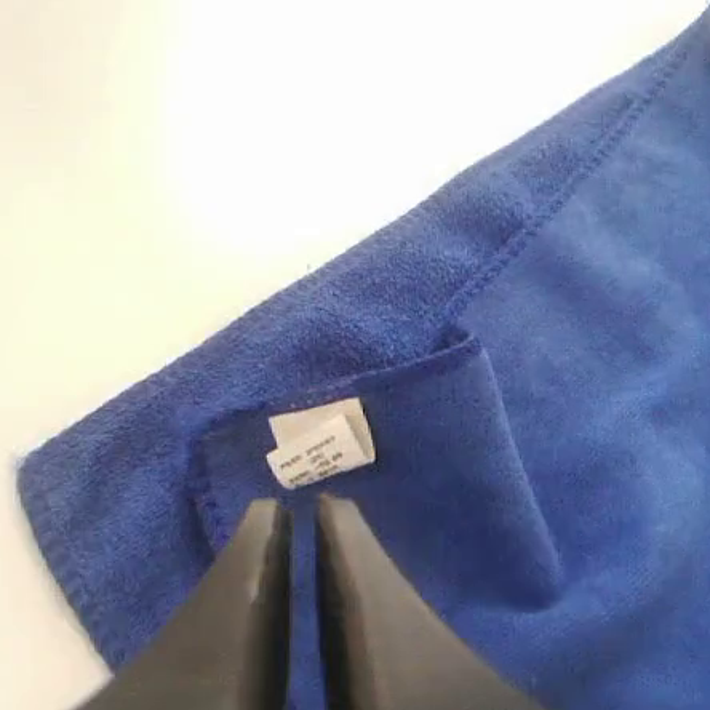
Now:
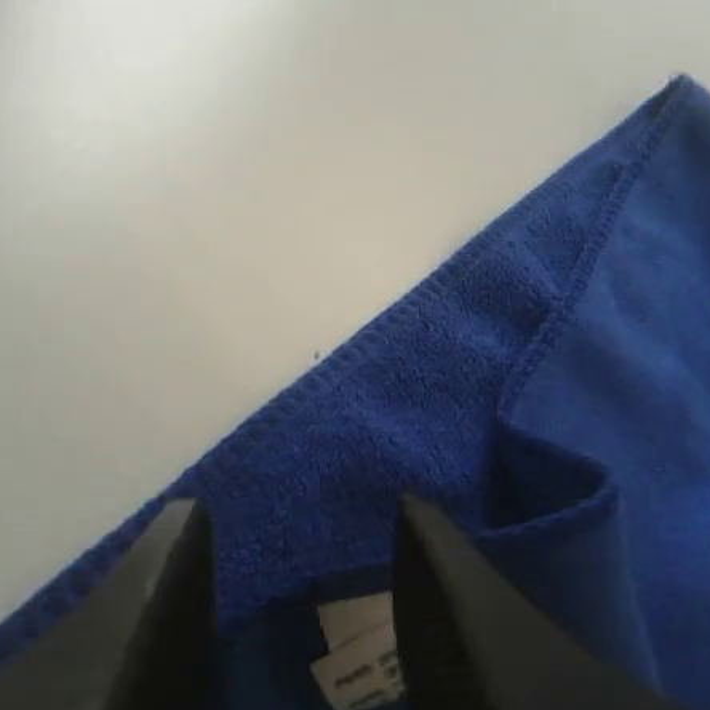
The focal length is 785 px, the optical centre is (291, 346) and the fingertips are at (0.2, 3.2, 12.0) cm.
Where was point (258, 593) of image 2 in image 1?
[229, 407]
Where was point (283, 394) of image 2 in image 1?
[280, 292]
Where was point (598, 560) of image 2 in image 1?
[462, 391]
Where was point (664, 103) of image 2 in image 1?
[695, 28]
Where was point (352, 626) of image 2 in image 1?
[292, 432]
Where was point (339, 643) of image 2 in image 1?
[283, 442]
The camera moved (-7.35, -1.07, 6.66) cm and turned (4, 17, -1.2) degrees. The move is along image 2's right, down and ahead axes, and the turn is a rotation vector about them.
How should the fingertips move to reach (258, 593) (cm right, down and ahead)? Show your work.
Same point in image 1: (229, 407)
Lens distortion: small
Corrected for the turn = (229, 407) rotated by (-4, -17, 1.2) degrees = (-22, 465)
Disparity in x = -22 - 258 = -280 px
Pixels from centre = -22 - 291 = -313 px
Depth = (focal length * move right - pixels from centre * move ahead) / disparity = (785 * (-7.35) - (-313) * 6.66) / (-280) = (-5769.75 - (-2084.58)) / (-280) = -3685.17 / (-280) = 13.2 cm
Right of the camera = (x - centre x) * depth / focal length = (258 - 291) * 13.2 / 785 = -0.6 cm
Down from the camera = (y - centre y) * depth / focal length = (593 - 346) * 13.2 / 785 = 4.2 cm
Offset = (right, down, depth) - fingertips = (-0.6, 4.2, 13.2) - (0.2, 3.2, 12.0) = (-0.8, 1.0, 1.2) cm
Between the fingers? maybe
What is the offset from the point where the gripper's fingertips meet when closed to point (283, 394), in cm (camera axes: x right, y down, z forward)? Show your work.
Same point in image 1: (280, 292)
Lens distortion: small
Corrected for the turn = (280, 292) rotated by (-4, -17, 1.2) degrees = (40, 343)
Disparity in x = 40 - 283 = -243 px
Pixels from centre = 40 - 291 = -251 px
Depth = (focal length * move right - pixels from centre * move ahead) / disparity = (785 * (-7.35) - (-251) * 6.66) / (-243) = (-5769.75 - (-1671.66)) / (-243) = -4098.09 / (-243) = 16.9 cm
Right of the camera = (x - centre x) * depth / focal length = (283 - 291) * 16.9 / 785 = -0.2 cm
Down from the camera = (y - centre y) * depth / focal length = (394 - 346) * 16.9 / 785 = 1.0 cm
Offset = (right, down, depth) - fingertips = (-0.2, 1.0, 16.9) - (0.2, 3.2, 12.0) = (-0.4, -2.2, 4.9) cm
Between the fingers? no
